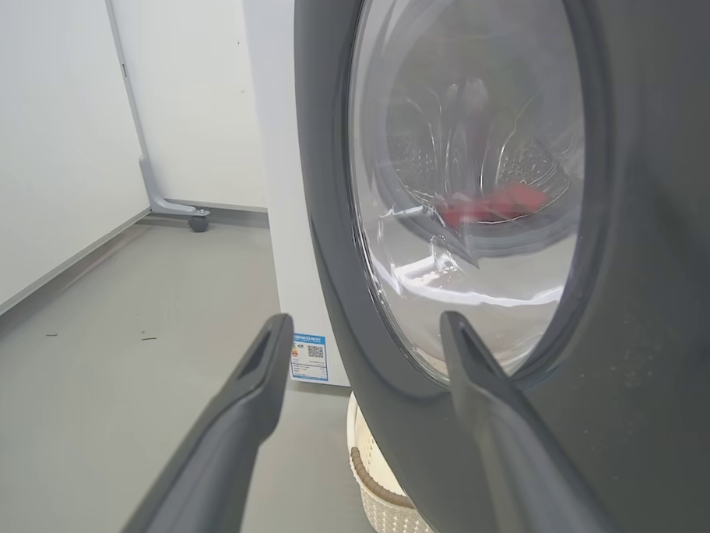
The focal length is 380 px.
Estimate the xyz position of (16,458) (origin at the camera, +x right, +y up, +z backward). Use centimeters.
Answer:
(-40.3, -22.8, -42.5)

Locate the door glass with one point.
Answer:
[491, 206]

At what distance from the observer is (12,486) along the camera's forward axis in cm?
39.9

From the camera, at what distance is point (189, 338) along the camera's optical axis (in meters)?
0.639

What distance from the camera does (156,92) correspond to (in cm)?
96.0

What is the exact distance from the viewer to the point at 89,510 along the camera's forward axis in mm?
403

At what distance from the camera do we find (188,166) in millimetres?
1043

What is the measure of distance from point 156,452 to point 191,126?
80.6cm

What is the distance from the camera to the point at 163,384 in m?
0.557

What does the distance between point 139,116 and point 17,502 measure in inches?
36.03

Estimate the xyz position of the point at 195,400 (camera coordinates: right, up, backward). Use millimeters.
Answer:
(-234, -196, -547)

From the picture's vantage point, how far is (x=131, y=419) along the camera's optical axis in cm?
50.1

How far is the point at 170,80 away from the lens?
3.078 ft
